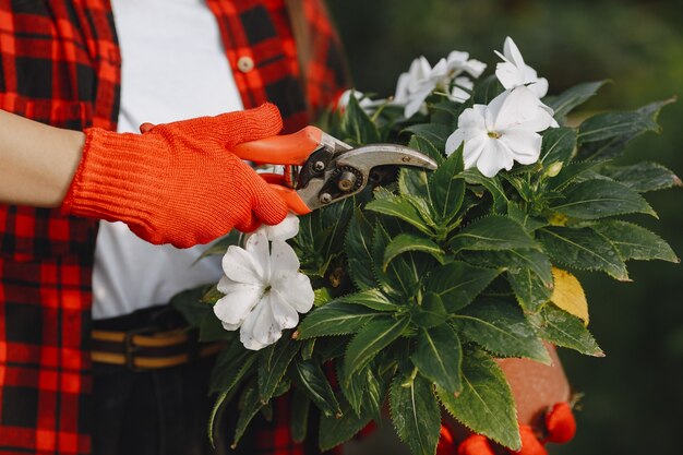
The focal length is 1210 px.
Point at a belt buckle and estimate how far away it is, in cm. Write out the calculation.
Location: (135, 348)
Opposite edges: (129, 369), (141, 327)
Span in the image = sqrt((141 - 129)^2 + (369 - 327)^2) = 44 px
Physical span: about 3.9 cm
Depth = focal length * physical span / span in the image = 1210 * 3.9 / 44 = 107.2 cm
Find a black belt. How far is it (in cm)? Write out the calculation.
Location: (147, 340)
Opposite edges: (92, 339), (223, 344)
Span in the image = sqrt((223 - 92)^2 + (344 - 339)^2) = 131 px
Physical span: about 11.9 cm
Depth = focal length * physical span / span in the image = 1210 * 11.9 / 131 = 109.9 cm
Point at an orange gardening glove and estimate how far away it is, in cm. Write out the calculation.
Location: (177, 178)
Opposite edges: (70, 187), (255, 174)
Span in the image = sqrt((255 - 70)^2 + (187 - 174)^2) = 185 px
Physical span: about 14.2 cm
Depth = focal length * physical span / span in the image = 1210 * 14.2 / 185 = 92.9 cm
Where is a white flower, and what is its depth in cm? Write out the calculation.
Location: (262, 291)
Opposite edges: (256, 349), (264, 235)
Span in the image = sqrt((264 - 256)^2 + (349 - 235)^2) = 114 px
Physical span: about 8.9 cm
Depth = focal length * physical span / span in the image = 1210 * 8.9 / 114 = 94.5 cm
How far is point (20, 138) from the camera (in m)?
0.905
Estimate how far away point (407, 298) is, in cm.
92.1
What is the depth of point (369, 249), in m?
0.935
